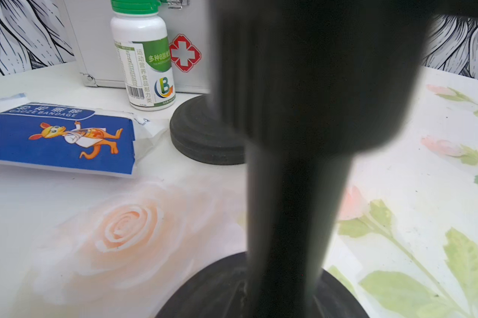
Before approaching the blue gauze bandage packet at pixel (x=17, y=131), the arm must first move 0.184 m left and 0.020 m up.
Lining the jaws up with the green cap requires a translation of 0.136 m left and 0.101 m up.
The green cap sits 0.235 m from the camera.
